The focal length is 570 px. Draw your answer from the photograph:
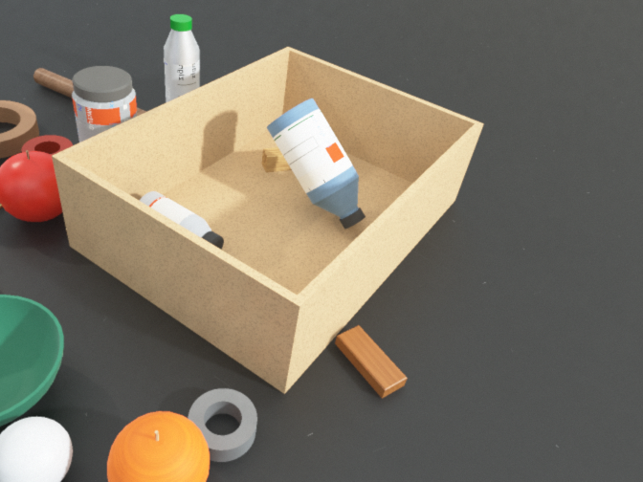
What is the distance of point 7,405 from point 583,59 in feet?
4.159

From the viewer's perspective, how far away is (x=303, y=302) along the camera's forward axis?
447 millimetres

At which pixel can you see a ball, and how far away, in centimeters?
(32, 452), 39.0 centimeters

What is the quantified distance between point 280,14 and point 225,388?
972 mm

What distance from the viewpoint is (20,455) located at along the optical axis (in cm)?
38.8

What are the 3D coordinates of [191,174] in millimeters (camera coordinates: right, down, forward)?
(-172, -88, 744)

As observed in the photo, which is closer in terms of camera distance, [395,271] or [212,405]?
[212,405]

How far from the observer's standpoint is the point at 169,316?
0.569 metres

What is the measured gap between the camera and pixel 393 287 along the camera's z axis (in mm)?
648

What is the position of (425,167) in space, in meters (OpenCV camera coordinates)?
(0.141, -0.100, 0.783)

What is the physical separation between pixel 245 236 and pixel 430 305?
226 millimetres

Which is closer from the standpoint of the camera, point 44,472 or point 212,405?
point 44,472

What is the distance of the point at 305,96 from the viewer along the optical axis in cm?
83.3

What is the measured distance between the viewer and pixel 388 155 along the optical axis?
2.645 feet

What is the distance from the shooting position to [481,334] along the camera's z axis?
2.014 ft

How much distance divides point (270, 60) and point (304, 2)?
2.033 ft

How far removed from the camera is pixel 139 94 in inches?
35.32

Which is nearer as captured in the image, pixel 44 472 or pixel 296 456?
pixel 44 472

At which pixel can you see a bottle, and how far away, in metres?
(181, 58), 0.798 metres
